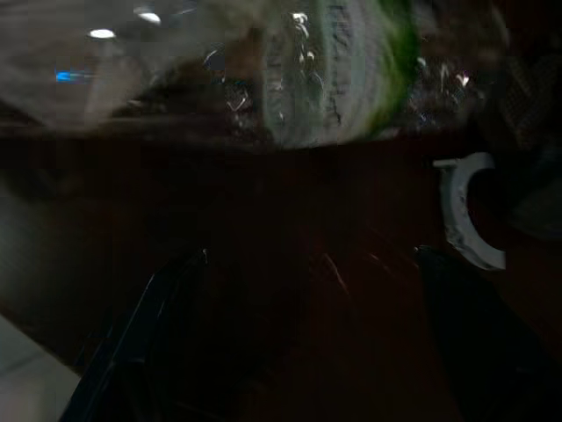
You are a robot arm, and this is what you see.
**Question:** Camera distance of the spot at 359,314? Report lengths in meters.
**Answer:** Roughly 0.153 m

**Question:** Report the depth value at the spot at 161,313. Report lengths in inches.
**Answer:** Roughly 2.9 in

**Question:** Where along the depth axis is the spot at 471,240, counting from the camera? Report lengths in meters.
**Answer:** Roughly 0.178 m

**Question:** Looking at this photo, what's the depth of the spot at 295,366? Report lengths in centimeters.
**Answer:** Roughly 13.6 cm

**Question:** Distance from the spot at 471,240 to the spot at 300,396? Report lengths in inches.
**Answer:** Roughly 4.4 in

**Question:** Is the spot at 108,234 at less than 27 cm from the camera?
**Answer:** Yes

